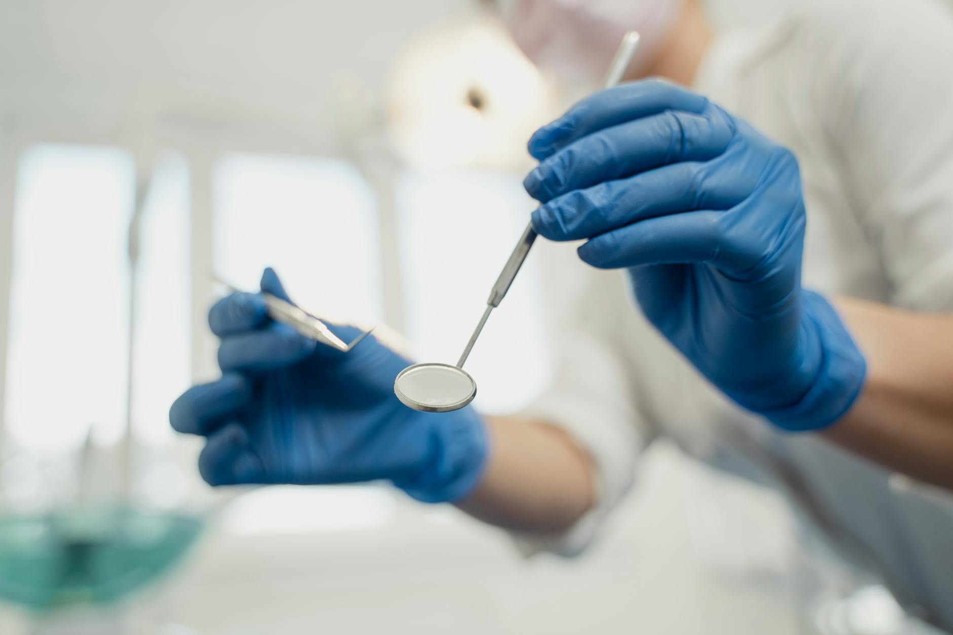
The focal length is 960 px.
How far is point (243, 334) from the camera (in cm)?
39.4
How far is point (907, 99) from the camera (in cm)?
45.5
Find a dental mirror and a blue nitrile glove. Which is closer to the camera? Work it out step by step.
Dental mirror: pixel (453, 377), depth ≈ 31.7 cm
Blue nitrile glove: pixel (701, 243), depth ≈ 35.9 cm
Depths: 31.7 < 35.9
Answer: dental mirror
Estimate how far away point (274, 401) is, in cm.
41.8
